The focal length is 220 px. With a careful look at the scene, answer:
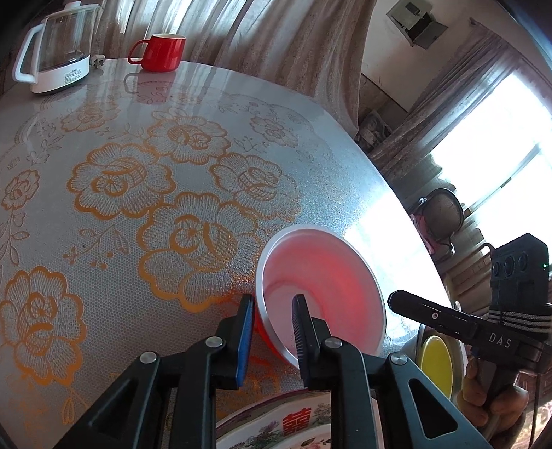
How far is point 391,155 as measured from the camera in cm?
202.6

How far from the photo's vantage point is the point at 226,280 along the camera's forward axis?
16.8 centimetres

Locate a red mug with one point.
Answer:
(162, 51)

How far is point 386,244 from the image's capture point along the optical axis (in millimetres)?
325

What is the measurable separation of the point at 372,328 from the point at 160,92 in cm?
43.8

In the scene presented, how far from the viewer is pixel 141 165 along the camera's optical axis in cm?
19.0

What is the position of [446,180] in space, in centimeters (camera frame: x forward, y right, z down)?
(168.4, 172.8, -49.1)

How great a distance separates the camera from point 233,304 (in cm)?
15.9

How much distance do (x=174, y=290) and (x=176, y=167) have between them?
5.27 inches

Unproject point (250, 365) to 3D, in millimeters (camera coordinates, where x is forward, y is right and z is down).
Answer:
(134, -19, 103)

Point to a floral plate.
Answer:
[274,431]

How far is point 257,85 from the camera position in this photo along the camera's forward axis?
50.1 cm

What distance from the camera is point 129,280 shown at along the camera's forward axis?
129 mm

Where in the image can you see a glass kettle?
(54, 51)

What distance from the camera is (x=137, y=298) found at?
0.12 m

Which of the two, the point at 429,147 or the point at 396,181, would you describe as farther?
the point at 396,181

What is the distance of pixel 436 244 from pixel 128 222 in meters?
2.19

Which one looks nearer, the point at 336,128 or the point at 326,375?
the point at 326,375

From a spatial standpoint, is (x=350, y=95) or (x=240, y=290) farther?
(x=350, y=95)

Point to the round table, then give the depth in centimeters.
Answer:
(133, 194), 16.8 centimeters

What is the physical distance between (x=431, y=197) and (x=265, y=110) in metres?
1.95
